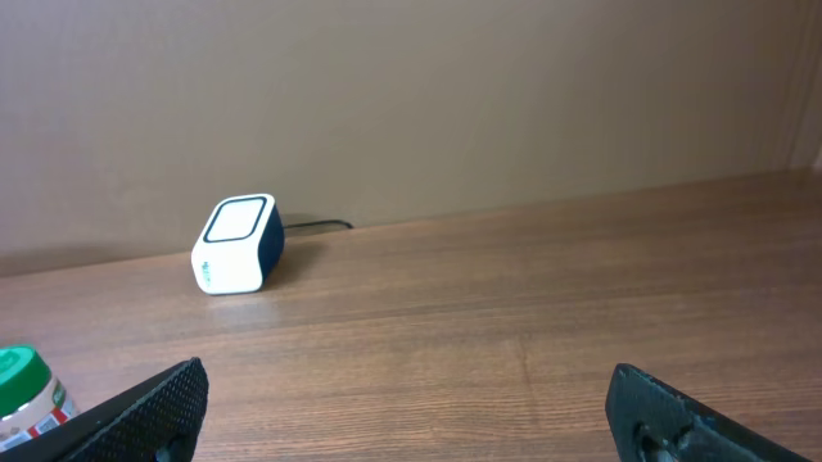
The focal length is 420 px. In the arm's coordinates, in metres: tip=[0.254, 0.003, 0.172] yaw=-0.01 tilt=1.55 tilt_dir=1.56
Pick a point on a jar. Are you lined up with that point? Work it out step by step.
Jar: pixel (26, 384)
Spot straight below the gripper: below the image
Gap right in the image ≈ -0.302 m
Gap up in the image ≈ 0.153 m
Image right, in the arm's axes = (cos(yaw), sin(yaw)) = (cos(-0.01), sin(-0.01)) = (1.000, -0.010)
Image up, in the arm's axes = (-sin(yaw), cos(yaw)) = (0.010, 1.000)
Move = gap right * image right + gap up * image up = -0.302 * (1.000, -0.010) + 0.153 * (0.010, 1.000) = (-0.300, 0.156) m
Target = tip + move = (0.254, 0.003) + (-0.300, 0.156) = (-0.046, 0.159) m
Distance to move = sqrt((-0.300)^2 + 0.156^2) = 0.338 m
Lined up (within 0.02 m)? 0.338 >= 0.02, so no
